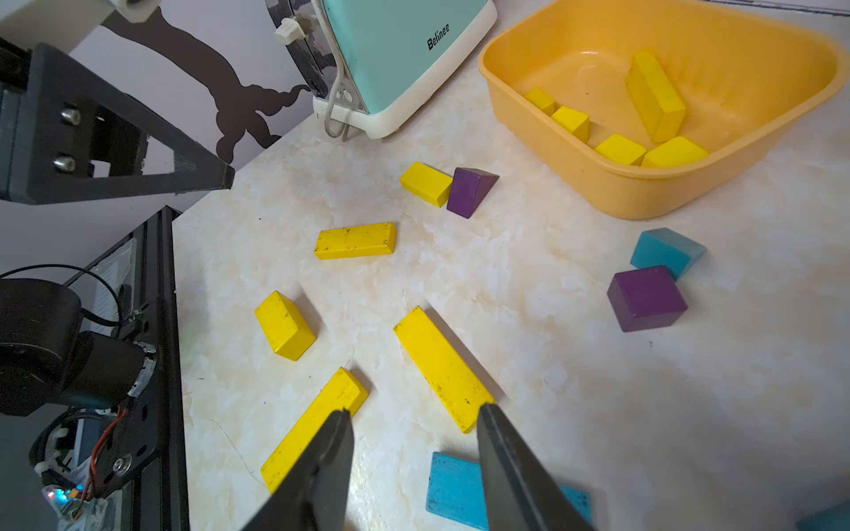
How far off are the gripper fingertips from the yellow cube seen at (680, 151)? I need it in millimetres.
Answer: The fingertips are 267 mm from the yellow cube seen at (680, 151).
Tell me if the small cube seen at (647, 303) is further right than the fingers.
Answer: yes
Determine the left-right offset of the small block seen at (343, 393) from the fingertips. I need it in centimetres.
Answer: My estimate is 5.7 cm left.
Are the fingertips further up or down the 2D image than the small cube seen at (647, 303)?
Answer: The fingertips are further down in the 2D image.
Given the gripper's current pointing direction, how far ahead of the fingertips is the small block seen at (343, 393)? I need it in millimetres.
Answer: The small block seen at (343, 393) is 102 mm ahead.
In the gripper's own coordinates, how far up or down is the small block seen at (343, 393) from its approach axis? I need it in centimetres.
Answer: The up/down offset of the small block seen at (343, 393) from the tool axis, in the tool frame, is 10.9 cm down.
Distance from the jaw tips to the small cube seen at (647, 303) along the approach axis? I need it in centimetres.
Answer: I'd say 9.1 cm.
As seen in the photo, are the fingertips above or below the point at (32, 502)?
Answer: The fingertips appear above the point at (32, 502) in the photo.
